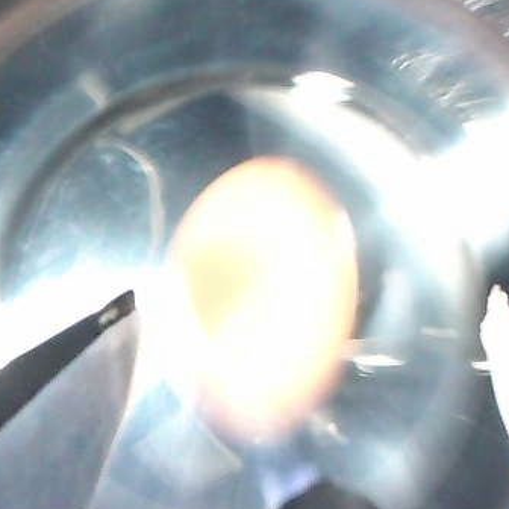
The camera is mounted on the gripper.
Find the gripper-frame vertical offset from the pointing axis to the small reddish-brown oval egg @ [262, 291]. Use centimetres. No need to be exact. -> 3 cm down
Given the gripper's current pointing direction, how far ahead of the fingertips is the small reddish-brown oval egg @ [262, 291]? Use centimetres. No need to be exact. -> 6 cm
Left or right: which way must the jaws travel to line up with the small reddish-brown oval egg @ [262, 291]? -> left
